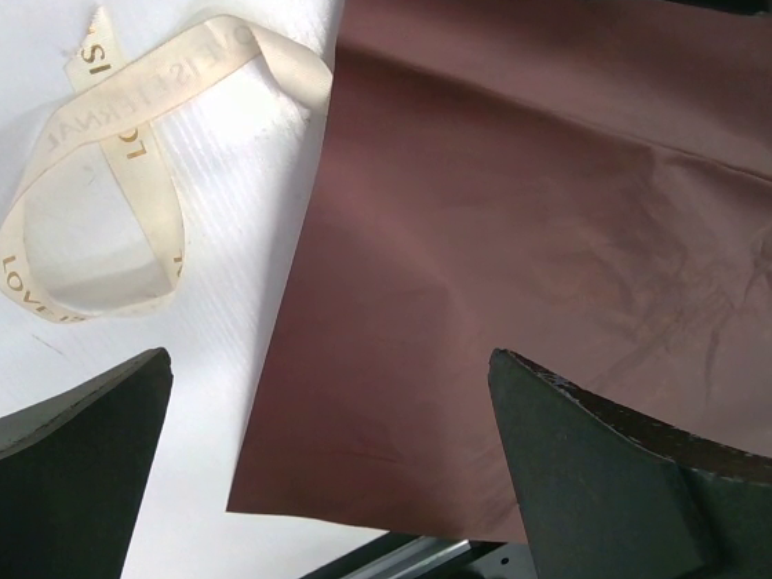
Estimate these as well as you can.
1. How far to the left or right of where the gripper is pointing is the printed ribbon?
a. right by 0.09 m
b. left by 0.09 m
b.
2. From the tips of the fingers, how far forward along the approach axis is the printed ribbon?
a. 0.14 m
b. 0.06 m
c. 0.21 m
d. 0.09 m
a.
